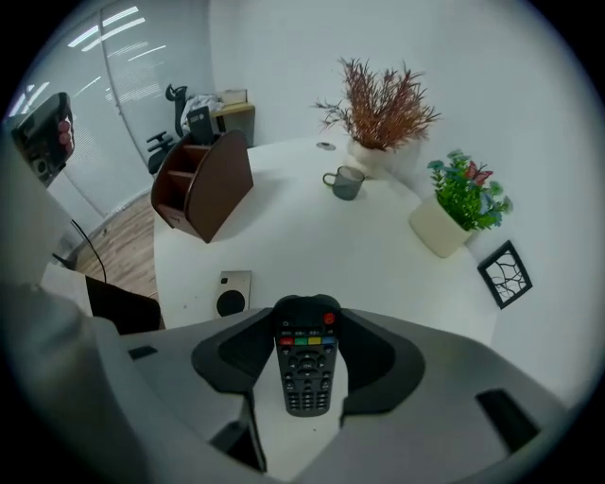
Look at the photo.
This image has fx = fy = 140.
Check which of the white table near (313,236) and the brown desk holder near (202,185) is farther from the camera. white table
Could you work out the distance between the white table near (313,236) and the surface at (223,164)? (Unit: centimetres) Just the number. 17.7
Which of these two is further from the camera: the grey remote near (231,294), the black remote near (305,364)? grey remote
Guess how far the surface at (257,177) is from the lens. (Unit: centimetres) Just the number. 30.4
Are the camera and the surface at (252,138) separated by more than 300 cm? no
